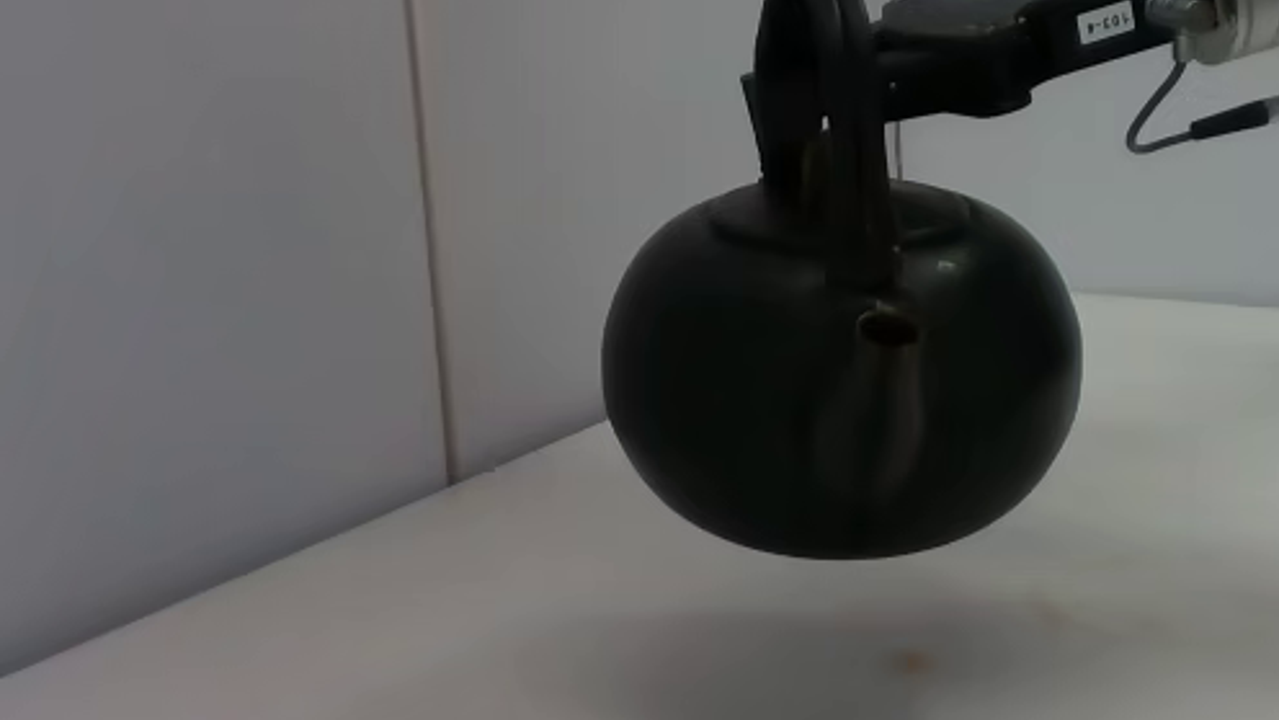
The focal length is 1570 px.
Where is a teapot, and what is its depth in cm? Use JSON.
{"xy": [844, 344], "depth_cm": 36.0}
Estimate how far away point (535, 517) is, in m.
0.602
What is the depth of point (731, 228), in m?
0.386
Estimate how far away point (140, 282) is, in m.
0.518
